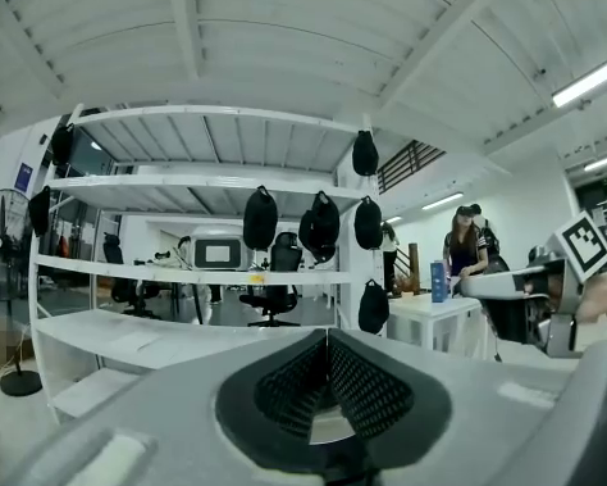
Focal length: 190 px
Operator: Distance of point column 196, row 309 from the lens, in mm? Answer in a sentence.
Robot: Relative to the camera, point column 196, row 309 sits at a depth of 2019mm.
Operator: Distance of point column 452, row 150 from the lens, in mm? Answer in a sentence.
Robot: Relative to the camera, point column 452, row 150 sits at a depth of 2163mm.
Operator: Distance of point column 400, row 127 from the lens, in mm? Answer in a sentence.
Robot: Relative to the camera, point column 400, row 127 sits at a depth of 1919mm.
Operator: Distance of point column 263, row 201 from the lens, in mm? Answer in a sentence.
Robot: Relative to the camera, point column 263, row 201 sits at a depth of 774mm.
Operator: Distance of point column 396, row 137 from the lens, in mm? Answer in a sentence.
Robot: Relative to the camera, point column 396, row 137 sits at a depth of 3724mm.
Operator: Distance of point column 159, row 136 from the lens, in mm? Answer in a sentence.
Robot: Relative to the camera, point column 159, row 136 sits at a depth of 1063mm.
